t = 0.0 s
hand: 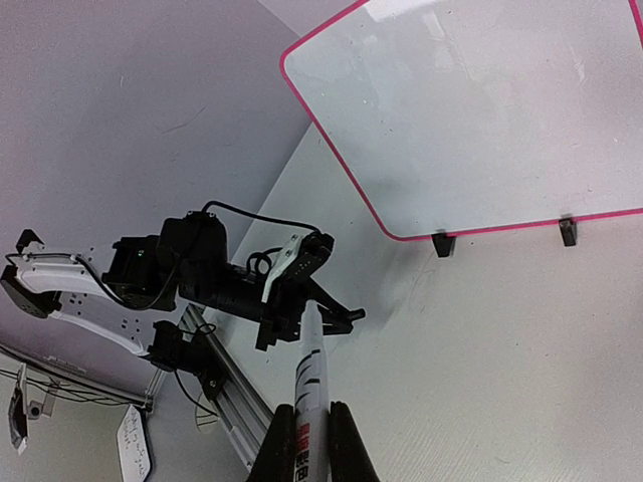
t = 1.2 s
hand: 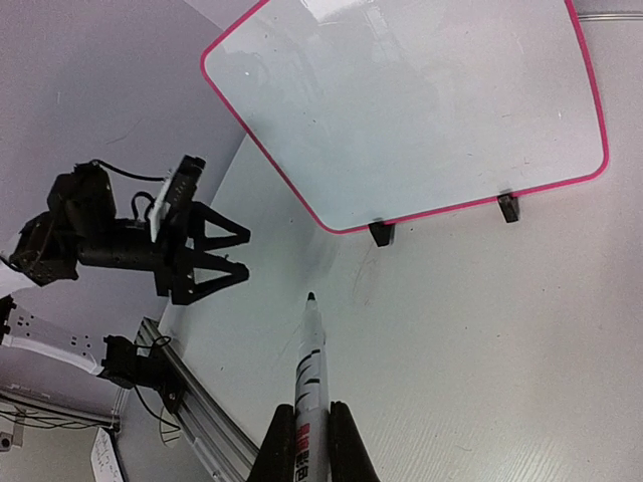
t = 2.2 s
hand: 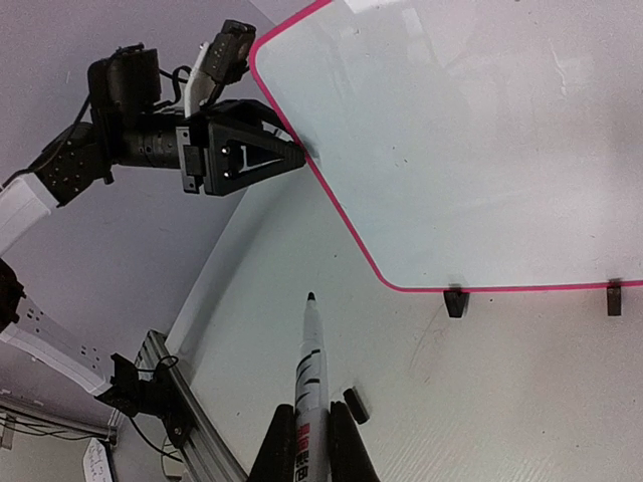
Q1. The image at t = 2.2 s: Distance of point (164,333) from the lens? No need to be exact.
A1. 73 centimetres

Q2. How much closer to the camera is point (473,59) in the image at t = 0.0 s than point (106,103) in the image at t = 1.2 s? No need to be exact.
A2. 40 centimetres

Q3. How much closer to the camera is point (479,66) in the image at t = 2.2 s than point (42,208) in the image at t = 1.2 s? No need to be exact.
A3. 42 centimetres

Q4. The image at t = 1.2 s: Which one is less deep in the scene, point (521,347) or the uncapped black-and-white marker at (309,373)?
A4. the uncapped black-and-white marker at (309,373)

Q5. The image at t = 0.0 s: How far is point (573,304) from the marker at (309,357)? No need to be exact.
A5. 30 centimetres

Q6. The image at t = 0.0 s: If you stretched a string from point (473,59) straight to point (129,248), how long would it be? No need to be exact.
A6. 41 centimetres

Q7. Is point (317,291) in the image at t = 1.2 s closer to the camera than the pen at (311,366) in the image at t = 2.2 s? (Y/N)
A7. N

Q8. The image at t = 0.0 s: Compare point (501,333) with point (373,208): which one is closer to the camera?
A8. point (501,333)

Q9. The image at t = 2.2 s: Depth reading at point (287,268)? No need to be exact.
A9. 54 centimetres

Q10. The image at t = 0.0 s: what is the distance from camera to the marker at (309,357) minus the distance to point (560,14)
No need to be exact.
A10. -7 centimetres

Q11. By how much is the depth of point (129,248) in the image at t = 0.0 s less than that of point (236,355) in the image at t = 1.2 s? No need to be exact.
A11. 17 centimetres

